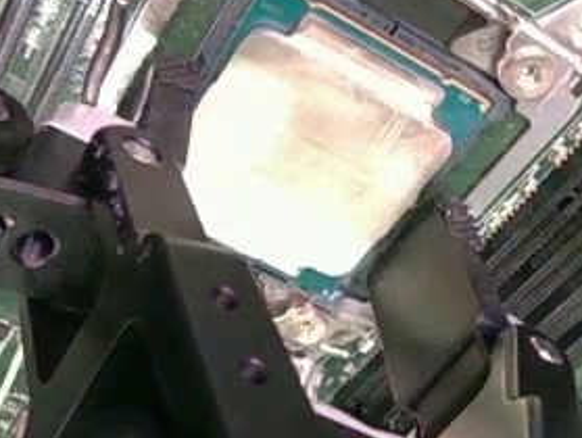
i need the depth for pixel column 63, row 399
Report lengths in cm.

9.7

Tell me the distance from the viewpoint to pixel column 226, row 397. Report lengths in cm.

7.3

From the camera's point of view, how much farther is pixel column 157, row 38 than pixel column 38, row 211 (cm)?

4.5

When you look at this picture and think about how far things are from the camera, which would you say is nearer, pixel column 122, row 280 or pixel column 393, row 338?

pixel column 122, row 280

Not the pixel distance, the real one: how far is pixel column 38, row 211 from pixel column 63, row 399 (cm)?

2.3

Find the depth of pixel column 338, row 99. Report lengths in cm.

14.2

